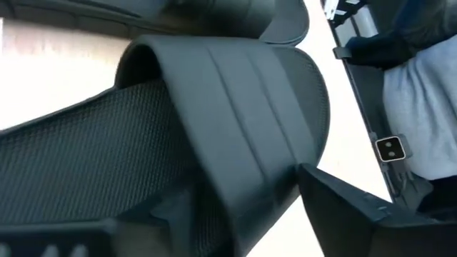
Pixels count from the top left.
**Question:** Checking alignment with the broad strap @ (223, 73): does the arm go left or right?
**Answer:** Left.

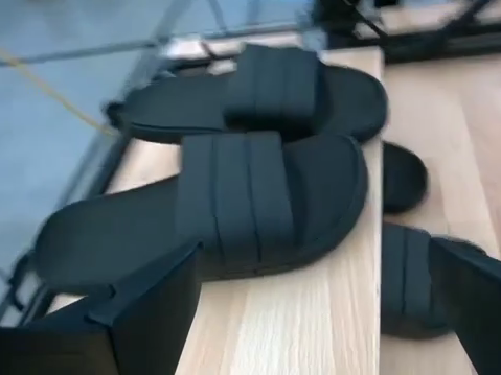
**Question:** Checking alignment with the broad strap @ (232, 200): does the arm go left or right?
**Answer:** Left.

